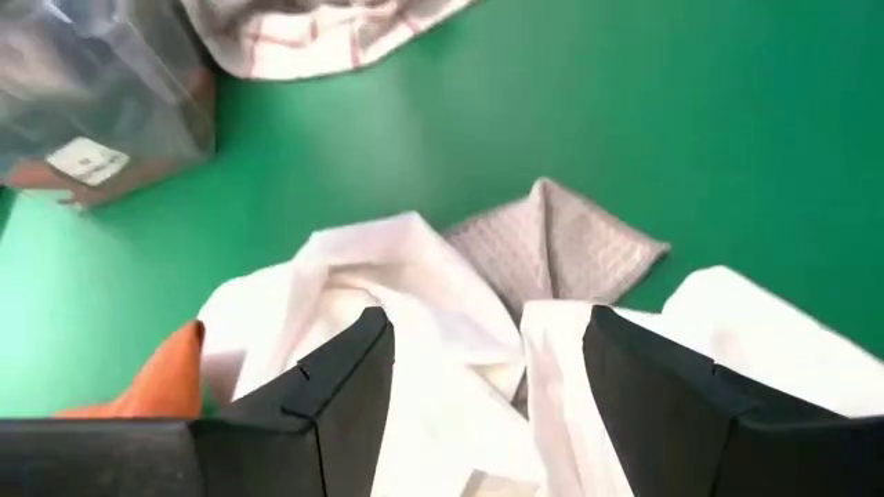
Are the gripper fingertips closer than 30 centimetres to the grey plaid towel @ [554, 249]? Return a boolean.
True
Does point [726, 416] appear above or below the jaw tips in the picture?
Below
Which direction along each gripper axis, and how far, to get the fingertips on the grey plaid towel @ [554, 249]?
4.8 centimetres to the right, 2.5 centimetres down, 13.1 centimetres forward
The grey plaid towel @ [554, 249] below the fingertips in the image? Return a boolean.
False
